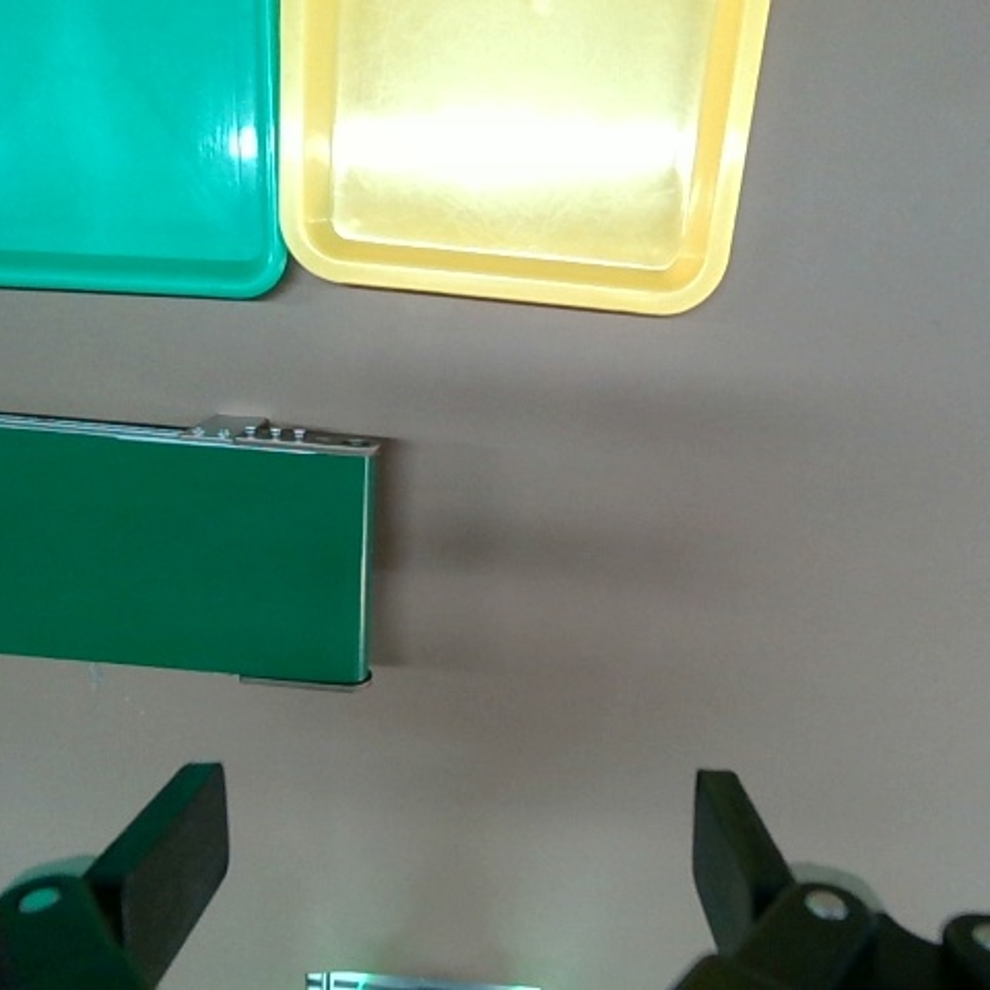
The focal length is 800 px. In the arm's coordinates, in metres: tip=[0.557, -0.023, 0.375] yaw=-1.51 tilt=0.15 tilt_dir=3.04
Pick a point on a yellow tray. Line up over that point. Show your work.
Yellow tray: at (500, 149)
Spot straight below the gripper: (512, 440)
Gap right in the image ≈ -0.006 m
Gap up in the image ≈ 0.179 m
Image right, in the arm's axes = (cos(yaw), sin(yaw)) = (cos(-1.51), sin(-1.51)) = (0.061, -0.998)
Image up, in the arm's axes = (-sin(yaw), cos(yaw)) = (0.998, 0.061)
Move = gap right · image right + gap up · image up = -0.006 · (0.061, -0.998) + 0.179 · (0.998, 0.061) = (0.178, 0.017) m
Goal = tip + move = (0.557, -0.023) + (0.178, 0.017) = (0.735, -0.006) m
Length of the move = √(0.178² + 0.017²) = 0.179 m
Lined up before the move (within 0.02 m)? 0.179 ≥ 0.02, so no
